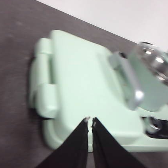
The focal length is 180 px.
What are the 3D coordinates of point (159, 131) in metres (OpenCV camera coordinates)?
(0.159, 0.101, 0.380)

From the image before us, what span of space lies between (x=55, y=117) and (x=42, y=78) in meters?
0.069

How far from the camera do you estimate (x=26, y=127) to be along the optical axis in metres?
0.306

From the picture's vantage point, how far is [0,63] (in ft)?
1.210

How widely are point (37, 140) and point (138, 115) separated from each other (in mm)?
185

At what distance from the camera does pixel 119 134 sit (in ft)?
0.925

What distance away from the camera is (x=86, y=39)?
642 mm

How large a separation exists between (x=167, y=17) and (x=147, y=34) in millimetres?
109

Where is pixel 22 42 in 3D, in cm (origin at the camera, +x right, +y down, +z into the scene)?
(-15.2, -10.4, 45.0)

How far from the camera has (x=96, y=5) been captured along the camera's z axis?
0.707 m

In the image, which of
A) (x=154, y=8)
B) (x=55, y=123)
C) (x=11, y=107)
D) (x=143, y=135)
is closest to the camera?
(x=55, y=123)

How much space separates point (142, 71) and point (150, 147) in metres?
0.154

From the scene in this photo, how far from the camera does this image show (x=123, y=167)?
2.71 inches

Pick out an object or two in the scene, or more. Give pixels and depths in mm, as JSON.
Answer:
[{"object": "small steamer", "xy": [154, 84], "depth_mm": 377}, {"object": "flat griddle cover", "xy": [79, 84], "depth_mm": 307}]

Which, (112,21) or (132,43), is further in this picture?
(132,43)

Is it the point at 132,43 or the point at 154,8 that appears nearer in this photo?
the point at 154,8

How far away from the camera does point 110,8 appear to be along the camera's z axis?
725mm

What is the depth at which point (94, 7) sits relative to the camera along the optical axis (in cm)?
71.3
